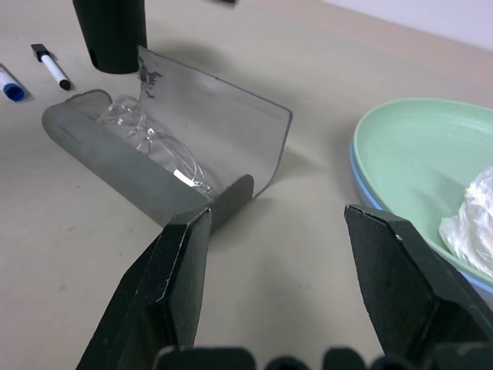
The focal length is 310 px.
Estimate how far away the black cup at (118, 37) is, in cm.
27.5
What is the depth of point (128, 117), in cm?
22.7
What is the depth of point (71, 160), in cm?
21.1
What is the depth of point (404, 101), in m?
0.25
